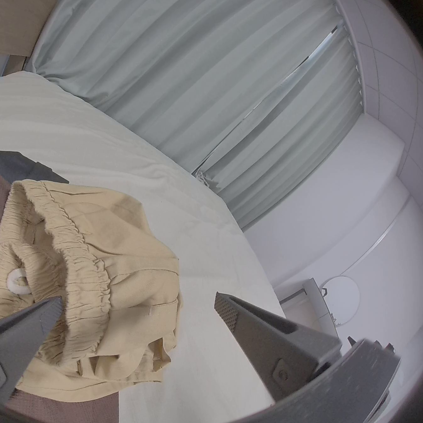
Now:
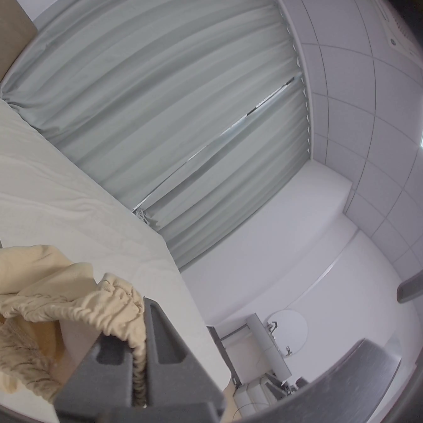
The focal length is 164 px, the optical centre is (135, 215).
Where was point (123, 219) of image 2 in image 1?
[190, 183]
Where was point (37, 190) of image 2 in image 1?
[114, 160]
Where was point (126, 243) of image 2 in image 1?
[202, 208]
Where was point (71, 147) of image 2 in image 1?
[123, 112]
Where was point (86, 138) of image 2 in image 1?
[139, 100]
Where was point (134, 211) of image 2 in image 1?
[193, 174]
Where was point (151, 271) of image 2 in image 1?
[228, 237]
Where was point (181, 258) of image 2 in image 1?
[241, 219]
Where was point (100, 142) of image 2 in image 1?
[154, 102]
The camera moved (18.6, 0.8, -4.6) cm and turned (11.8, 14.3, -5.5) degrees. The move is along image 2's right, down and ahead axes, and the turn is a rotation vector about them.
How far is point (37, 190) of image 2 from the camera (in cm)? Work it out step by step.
Match in image 1: (114, 160)
Lens distortion: too large to triangulate
Depth by eye ≈ 56.4 cm
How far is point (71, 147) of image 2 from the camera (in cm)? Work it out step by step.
Match in image 1: (123, 112)
Lens distortion: too large to triangulate
Depth by eye ≈ 106.9 cm
